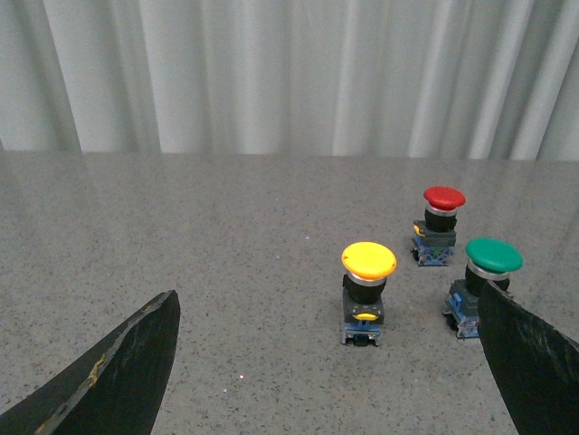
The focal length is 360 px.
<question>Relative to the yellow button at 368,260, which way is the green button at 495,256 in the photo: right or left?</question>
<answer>Right</answer>
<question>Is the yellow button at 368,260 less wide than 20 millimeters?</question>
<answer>No</answer>
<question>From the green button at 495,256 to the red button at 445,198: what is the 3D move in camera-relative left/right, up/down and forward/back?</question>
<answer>3 millimeters left, 47 millimeters up, 78 millimeters forward</answer>
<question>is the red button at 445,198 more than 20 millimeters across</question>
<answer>Yes</answer>
